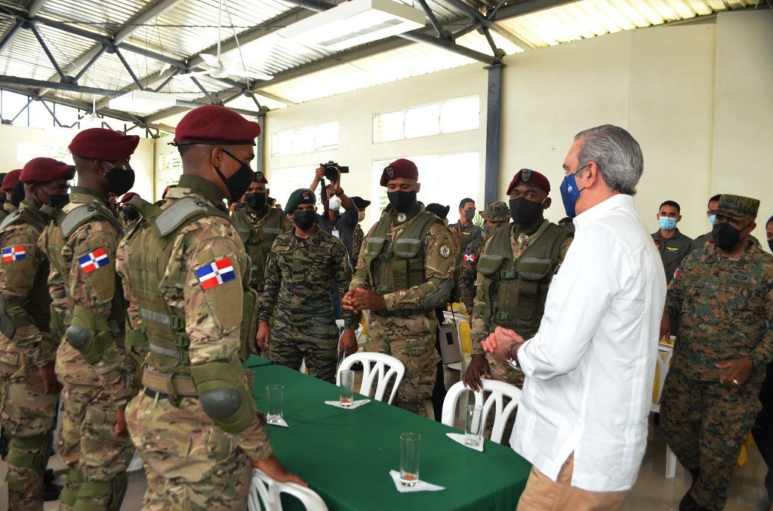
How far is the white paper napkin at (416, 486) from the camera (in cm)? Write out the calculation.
Endpoints: (389, 471), (444, 489)
Real size ~ 15.8 cm
Size in pixels = sqrt((444 - 389)**2 + (489 - 471)**2) = 58 px
Focal length ~ 570 px
Distance = focal length * real size / size in pixels = 570 * 15.8 / 58 = 155.3 cm
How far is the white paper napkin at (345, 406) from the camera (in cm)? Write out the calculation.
Endpoints: (324, 403), (370, 401)
Real size ~ 18.2 cm
Size in pixels = sqrt((370 - 324)**2 + (403 - 401)**2) = 46 px
Distance = focal length * real size / size in pixels = 570 * 18.2 / 46 = 225.5 cm
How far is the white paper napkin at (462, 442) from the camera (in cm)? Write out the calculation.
Endpoints: (446, 436), (483, 445)
Real size ~ 12.8 cm
Size in pixels = sqrt((483 - 446)**2 + (445 - 436)**2) = 38 px
Distance = focal length * real size / size in pixels = 570 * 12.8 / 38 = 192.0 cm
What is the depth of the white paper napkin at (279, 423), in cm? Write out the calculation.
Endpoints: (266, 421), (288, 425)
Real size ~ 8.1 cm
Size in pixels = sqrt((288 - 266)**2 + (425 - 421)**2) = 22 px
Distance = focal length * real size / size in pixels = 570 * 8.1 / 22 = 209.9 cm
